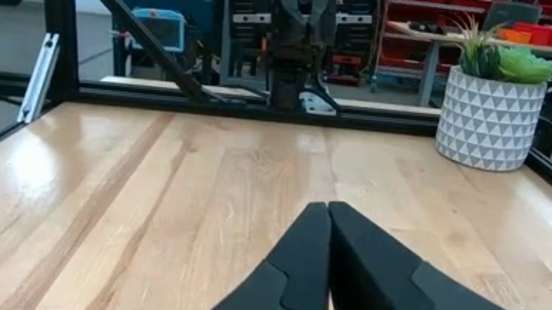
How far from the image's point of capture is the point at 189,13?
275.9 centimetres

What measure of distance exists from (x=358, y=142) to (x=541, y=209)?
10.20 inches

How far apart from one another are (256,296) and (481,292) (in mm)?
378

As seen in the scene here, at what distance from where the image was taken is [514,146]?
0.623 meters

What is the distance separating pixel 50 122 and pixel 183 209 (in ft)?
1.037

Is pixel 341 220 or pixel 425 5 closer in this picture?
pixel 341 220

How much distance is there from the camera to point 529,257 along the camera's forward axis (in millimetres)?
443

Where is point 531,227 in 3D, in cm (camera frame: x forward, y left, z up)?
(49.7, -27.6, -7.9)

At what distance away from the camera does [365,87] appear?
4.062 meters

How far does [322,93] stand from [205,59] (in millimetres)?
2223

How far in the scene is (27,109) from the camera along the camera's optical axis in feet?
2.166

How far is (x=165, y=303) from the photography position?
1.112ft

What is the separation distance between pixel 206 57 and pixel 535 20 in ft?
8.137

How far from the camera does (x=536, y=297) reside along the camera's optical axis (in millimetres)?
385

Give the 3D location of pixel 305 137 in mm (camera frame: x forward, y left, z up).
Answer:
(697, -44, 26)

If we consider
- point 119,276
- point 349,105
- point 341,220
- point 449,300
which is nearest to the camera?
point 449,300

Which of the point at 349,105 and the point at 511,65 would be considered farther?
the point at 349,105

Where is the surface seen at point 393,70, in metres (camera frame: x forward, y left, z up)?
(4.000, -1.025, 0.735)

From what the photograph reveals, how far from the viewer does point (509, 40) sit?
3.051m

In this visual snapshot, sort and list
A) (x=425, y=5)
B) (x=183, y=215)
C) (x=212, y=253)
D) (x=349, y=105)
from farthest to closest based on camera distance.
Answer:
(x=425, y=5) > (x=349, y=105) > (x=183, y=215) > (x=212, y=253)

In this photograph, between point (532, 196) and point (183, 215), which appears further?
point (532, 196)

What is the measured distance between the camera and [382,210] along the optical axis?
0.504 m

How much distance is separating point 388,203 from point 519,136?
0.240 meters
